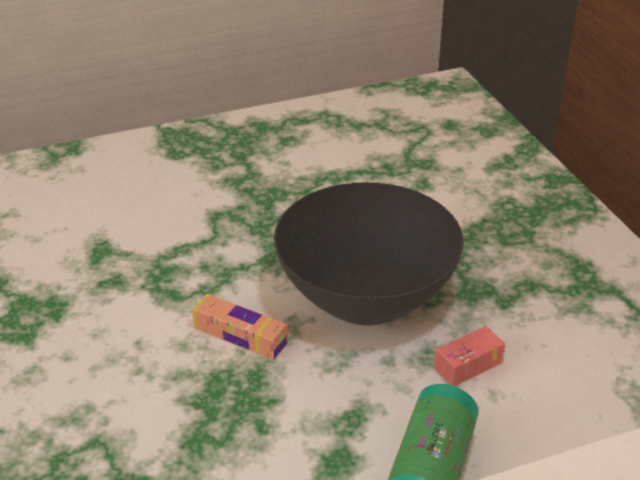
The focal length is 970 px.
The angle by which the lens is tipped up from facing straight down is 52 degrees.
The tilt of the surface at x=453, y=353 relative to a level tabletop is 1 degree.
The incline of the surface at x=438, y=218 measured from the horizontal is 72 degrees.
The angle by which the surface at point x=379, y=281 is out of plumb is 90 degrees.
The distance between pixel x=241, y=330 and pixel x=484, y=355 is 9.1 inches.
